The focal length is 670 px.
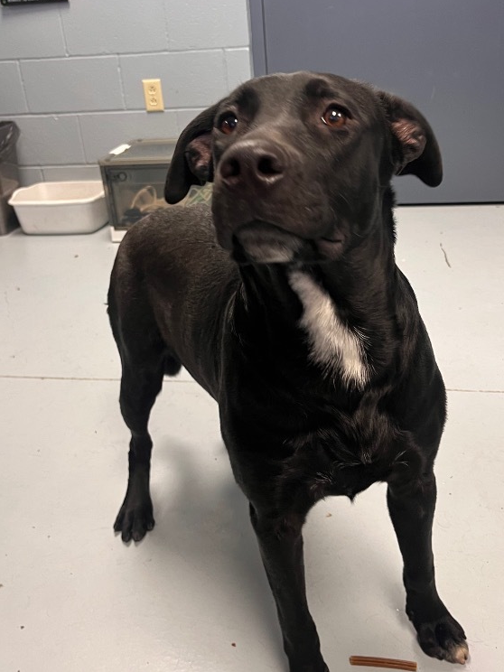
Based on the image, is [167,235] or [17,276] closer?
[167,235]

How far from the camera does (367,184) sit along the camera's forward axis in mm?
902

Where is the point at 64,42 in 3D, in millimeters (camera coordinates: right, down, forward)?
(-955, -1494, 3380)

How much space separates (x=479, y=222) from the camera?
10.2ft

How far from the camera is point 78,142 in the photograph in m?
3.58

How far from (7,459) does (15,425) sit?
0.15 metres

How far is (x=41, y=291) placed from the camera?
275cm

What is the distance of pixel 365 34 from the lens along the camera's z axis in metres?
3.12

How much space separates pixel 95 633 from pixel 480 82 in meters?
2.87

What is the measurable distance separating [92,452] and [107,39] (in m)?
2.41

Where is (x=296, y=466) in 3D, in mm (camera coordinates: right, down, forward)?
(64, 185, 954)

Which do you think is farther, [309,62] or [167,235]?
[309,62]

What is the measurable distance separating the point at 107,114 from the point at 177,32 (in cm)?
56

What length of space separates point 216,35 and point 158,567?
8.83ft

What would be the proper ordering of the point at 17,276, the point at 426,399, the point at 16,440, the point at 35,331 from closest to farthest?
the point at 426,399, the point at 16,440, the point at 35,331, the point at 17,276

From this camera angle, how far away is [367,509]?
149 centimetres

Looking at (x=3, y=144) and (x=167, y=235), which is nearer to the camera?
(x=167, y=235)

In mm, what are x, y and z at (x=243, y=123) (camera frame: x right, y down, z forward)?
(-12, -299, 932)

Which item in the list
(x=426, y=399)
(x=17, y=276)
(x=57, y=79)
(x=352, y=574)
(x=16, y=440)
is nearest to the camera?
(x=426, y=399)

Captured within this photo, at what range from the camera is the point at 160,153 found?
10.5ft

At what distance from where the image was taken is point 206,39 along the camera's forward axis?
326 cm

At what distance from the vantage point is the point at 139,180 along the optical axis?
318 centimetres

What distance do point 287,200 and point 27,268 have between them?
249cm
